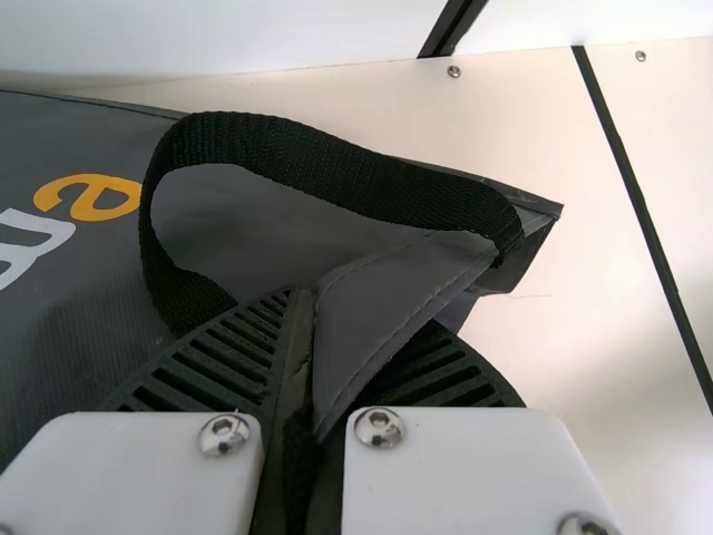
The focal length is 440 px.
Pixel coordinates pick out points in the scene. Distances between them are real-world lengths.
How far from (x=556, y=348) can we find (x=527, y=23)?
0.32m

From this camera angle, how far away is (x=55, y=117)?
31.5 centimetres

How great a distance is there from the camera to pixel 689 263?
0.46 m

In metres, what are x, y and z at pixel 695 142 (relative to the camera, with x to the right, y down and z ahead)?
(0.394, -0.137, 0.499)

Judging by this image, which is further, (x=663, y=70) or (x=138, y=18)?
(x=663, y=70)

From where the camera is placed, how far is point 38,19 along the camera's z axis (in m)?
0.28

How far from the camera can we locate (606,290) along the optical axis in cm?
42.6

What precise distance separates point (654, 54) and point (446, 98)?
0.967ft

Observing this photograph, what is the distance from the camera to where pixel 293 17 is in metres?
0.34

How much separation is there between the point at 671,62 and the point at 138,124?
23.28 inches

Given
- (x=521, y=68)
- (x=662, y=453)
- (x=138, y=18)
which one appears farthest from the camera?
(x=521, y=68)

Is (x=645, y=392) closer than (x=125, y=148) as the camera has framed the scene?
No

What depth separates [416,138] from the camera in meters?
0.41

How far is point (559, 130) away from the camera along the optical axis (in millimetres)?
454

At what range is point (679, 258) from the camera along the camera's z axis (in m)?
0.46

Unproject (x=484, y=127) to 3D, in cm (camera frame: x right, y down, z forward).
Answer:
(12.7, -13.2, 43.1)

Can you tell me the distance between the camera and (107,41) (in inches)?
12.22

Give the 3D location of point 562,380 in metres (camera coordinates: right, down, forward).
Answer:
(0.187, 0.109, 0.392)

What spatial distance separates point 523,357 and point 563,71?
1.033 ft

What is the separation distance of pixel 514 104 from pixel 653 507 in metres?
0.40

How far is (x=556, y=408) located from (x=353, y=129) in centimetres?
30.9

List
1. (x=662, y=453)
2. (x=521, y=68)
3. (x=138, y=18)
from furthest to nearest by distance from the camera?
1. (x=521, y=68)
2. (x=662, y=453)
3. (x=138, y=18)
